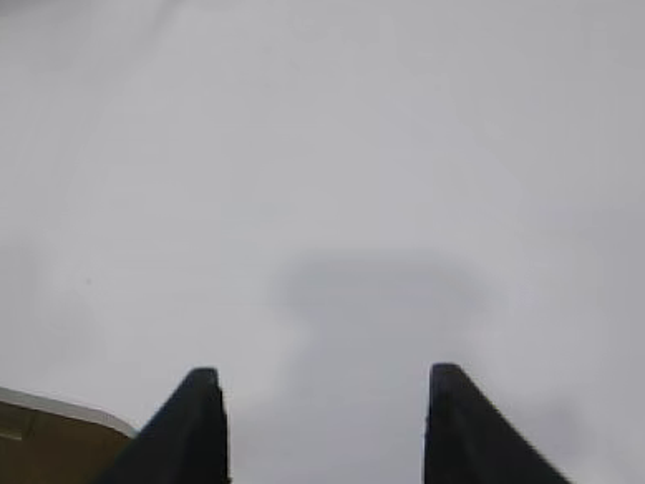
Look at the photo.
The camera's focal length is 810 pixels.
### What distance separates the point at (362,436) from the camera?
38.3 cm.

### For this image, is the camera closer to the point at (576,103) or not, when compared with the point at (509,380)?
No.

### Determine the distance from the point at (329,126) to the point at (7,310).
22.0 cm.

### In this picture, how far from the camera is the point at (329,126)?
51.3 cm.

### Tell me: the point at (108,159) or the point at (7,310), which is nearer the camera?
The point at (7,310).

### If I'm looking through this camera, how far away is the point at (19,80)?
51.6 cm.

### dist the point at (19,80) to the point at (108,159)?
9.1 cm.

